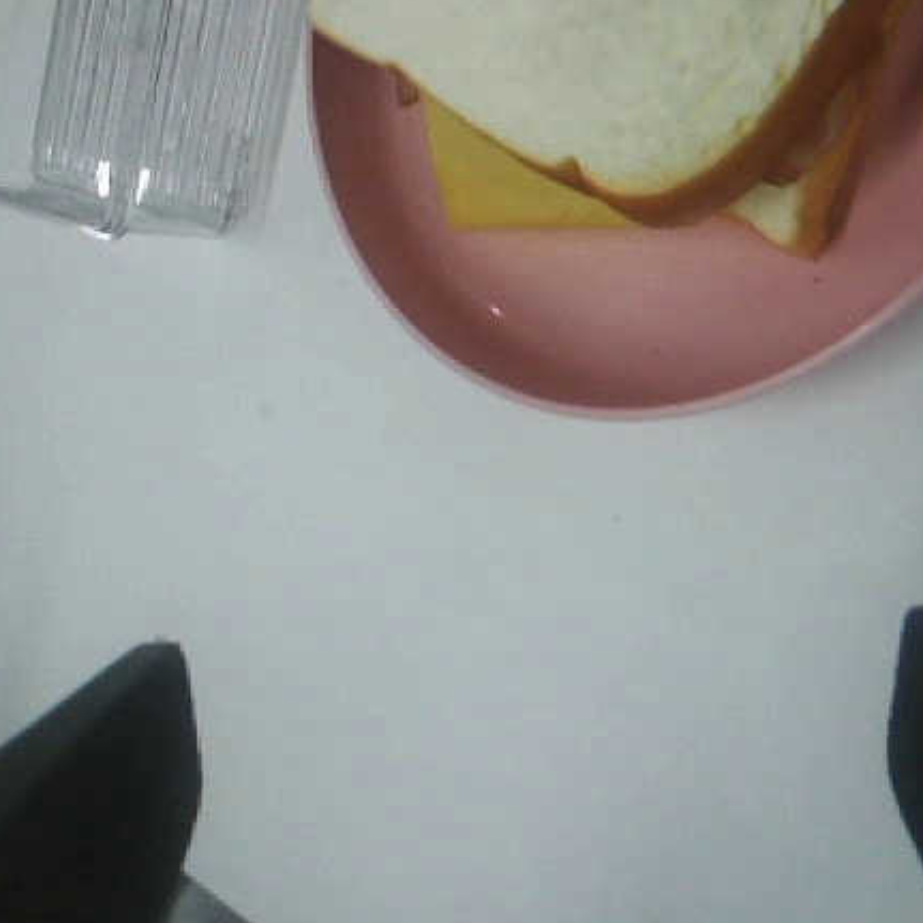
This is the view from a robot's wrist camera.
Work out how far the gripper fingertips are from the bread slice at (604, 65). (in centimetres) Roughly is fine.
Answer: 16
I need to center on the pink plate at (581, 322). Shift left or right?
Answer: right
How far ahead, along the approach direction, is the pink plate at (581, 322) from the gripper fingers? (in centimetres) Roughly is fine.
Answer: 18
